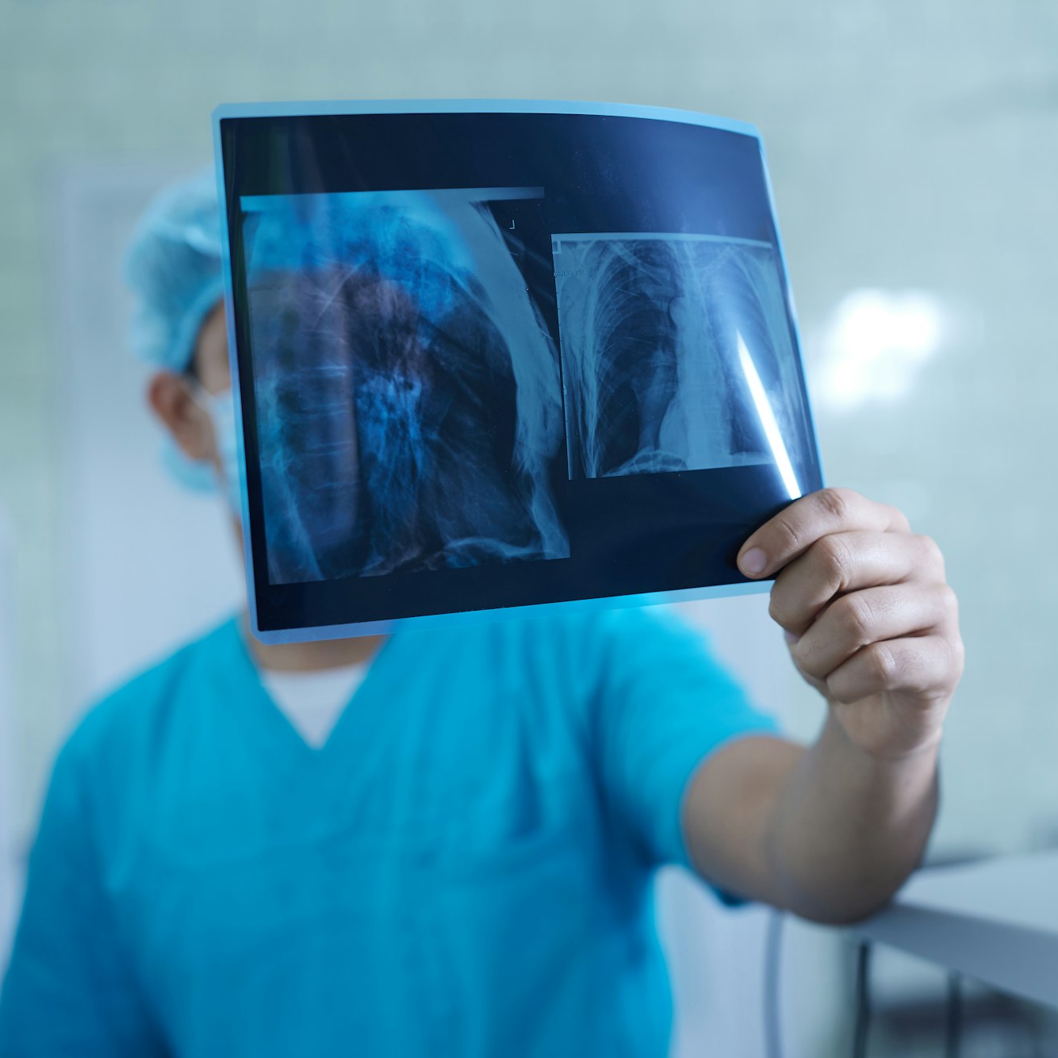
distance from camera to the spot at pixel (254,194) ... 67.0 centimeters
the x-ray film at (501,358)/the blue face mask at (222,450) farther from lens ... the blue face mask
farther from camera (the spot at pixel (689,527) vs the blue surgical cap at (174,271)) ... the blue surgical cap at (174,271)
measured depth of the spot at pixel (159,906) ... 103.4 centimeters
viewer distance to the spot at pixel (681,502) ... 69.2 centimeters
